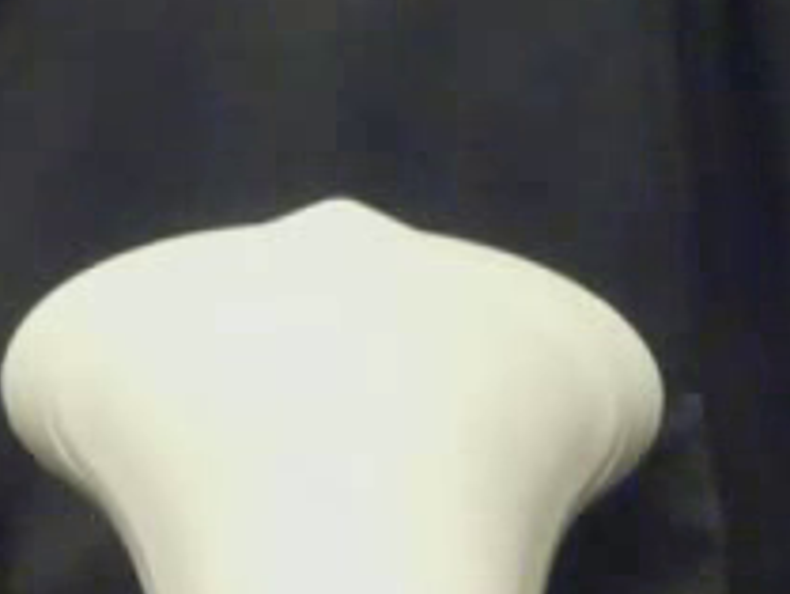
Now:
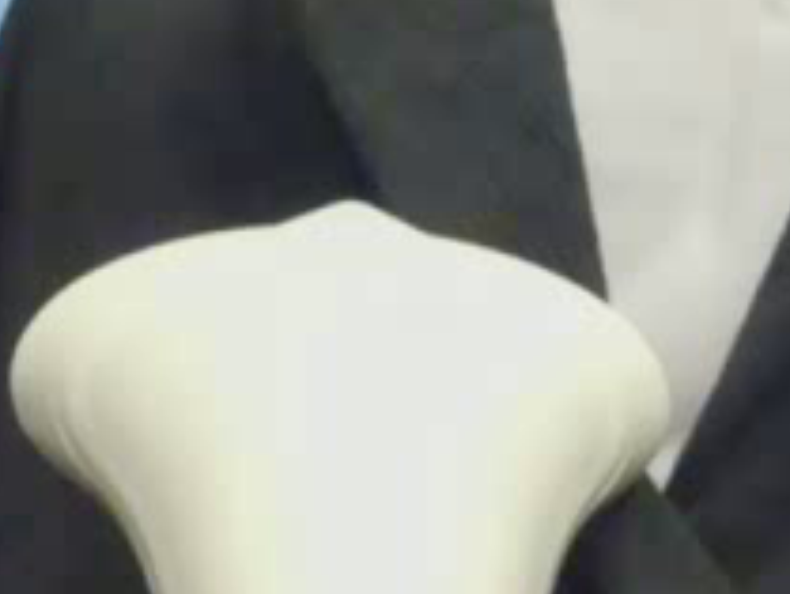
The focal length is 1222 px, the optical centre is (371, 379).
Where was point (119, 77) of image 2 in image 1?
out of view
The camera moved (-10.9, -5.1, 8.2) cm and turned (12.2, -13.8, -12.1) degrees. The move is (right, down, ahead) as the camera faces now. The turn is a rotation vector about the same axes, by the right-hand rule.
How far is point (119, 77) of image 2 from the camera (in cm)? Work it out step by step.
Match in image 1: out of view, so can't triangulate
Depth by eye ≈ 25.8 cm
